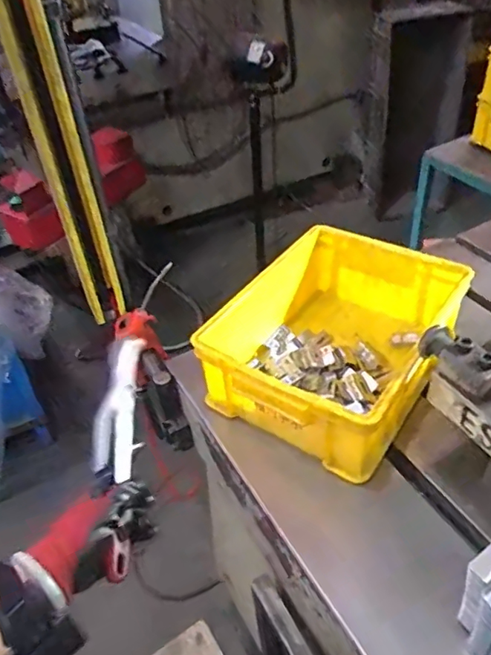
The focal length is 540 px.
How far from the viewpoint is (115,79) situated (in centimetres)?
237.1

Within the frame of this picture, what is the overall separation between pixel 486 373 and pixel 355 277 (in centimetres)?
35.4

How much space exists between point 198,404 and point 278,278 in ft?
0.743

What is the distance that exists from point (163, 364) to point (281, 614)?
0.425 metres

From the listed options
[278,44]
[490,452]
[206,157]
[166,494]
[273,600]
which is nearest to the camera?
[490,452]

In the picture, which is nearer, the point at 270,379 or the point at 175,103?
the point at 270,379

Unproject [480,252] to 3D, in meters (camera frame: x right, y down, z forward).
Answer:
(0.439, -0.140, 1.000)

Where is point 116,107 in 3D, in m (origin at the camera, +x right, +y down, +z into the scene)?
(-0.575, -0.986, 2.400)

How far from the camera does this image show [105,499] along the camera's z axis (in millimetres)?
520

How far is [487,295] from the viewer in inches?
37.03

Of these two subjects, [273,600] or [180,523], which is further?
[180,523]

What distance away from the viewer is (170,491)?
1.602 metres

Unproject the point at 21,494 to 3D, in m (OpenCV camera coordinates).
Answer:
(-0.773, 0.577, 1.858)

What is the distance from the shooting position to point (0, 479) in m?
1.845

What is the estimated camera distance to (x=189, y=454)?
1587mm

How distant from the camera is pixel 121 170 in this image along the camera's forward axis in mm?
2163

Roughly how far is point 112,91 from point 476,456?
2335mm

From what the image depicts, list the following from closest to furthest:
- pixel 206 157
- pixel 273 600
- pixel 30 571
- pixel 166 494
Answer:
pixel 30 571 → pixel 273 600 → pixel 166 494 → pixel 206 157

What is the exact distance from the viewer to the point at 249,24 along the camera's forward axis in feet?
7.402

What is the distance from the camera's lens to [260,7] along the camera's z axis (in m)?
2.237

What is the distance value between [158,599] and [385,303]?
48.11 inches

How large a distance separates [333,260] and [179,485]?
97.7 centimetres

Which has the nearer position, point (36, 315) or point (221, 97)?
point (36, 315)
